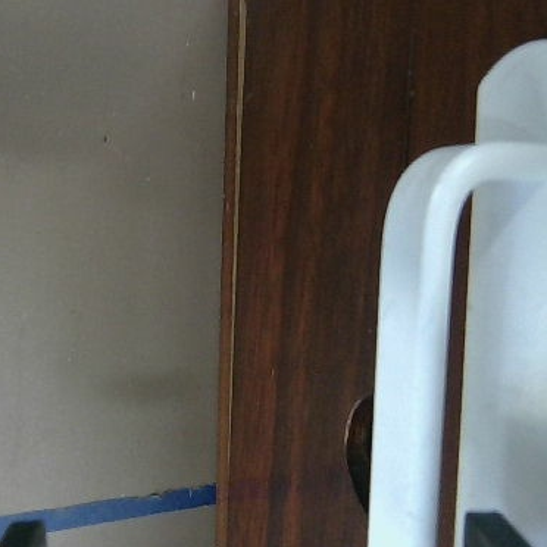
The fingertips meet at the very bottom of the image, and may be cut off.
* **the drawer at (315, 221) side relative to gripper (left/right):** Right
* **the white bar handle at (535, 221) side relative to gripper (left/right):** Right
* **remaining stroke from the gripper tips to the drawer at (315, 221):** 2.8 inches
